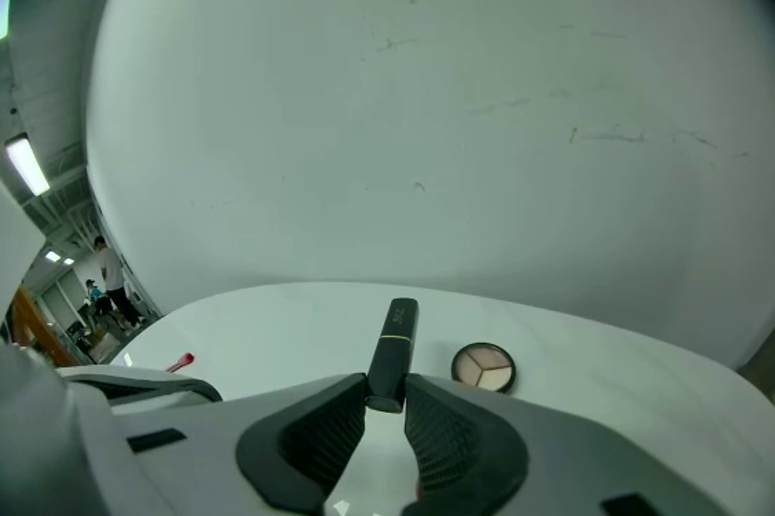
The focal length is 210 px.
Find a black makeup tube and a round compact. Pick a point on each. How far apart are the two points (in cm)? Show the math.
Black makeup tube: pixel (393, 346), depth ≈ 11.6 cm
Round compact: pixel (485, 368), depth ≈ 14.5 cm
Offset across the image ≈ 7.9 cm
Depth offset = 14.5 - 11.6 = 2.9 cm
Straight-line distance = √(offset across the image² + depth offset²) = √(7.9² + 2.9²) = 8.4 cm
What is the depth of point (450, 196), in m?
0.210
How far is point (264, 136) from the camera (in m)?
0.231
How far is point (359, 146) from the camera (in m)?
0.209
